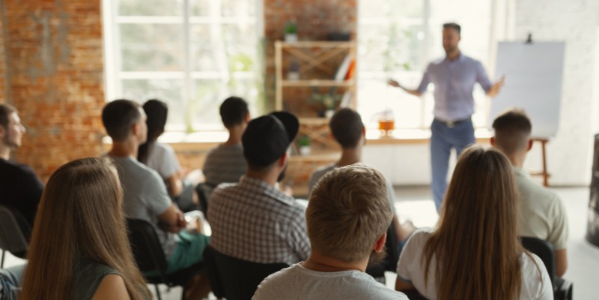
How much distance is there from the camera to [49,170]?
6.82 metres

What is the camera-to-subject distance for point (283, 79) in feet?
22.7

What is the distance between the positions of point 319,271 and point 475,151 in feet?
2.93

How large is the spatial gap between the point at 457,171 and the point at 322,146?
16.7 feet

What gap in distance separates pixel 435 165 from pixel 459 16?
271 centimetres

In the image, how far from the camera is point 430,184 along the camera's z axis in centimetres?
727

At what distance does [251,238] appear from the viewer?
254 cm

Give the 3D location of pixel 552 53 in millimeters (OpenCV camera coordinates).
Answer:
(2755, -1046, 6508)

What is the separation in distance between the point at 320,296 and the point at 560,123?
256 inches

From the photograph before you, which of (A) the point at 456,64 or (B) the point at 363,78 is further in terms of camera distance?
(B) the point at 363,78

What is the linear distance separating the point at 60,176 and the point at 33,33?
5510 mm

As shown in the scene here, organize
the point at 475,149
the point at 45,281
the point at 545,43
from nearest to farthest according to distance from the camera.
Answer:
the point at 45,281 < the point at 475,149 < the point at 545,43

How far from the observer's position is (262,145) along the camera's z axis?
8.76 feet

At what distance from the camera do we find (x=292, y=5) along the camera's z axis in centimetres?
682

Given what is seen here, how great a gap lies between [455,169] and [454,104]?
3614 mm

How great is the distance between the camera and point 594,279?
14.3 ft

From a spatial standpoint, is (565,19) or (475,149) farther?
(565,19)

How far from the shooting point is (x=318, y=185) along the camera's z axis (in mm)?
1482

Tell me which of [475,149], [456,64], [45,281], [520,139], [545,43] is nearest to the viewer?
[45,281]

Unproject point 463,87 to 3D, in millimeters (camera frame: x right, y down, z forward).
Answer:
(1523, -579, 5547)

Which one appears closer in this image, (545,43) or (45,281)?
(45,281)

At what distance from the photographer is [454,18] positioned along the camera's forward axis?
24.7 feet

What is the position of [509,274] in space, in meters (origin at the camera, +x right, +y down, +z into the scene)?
(0.68, 0.41, 1.95)
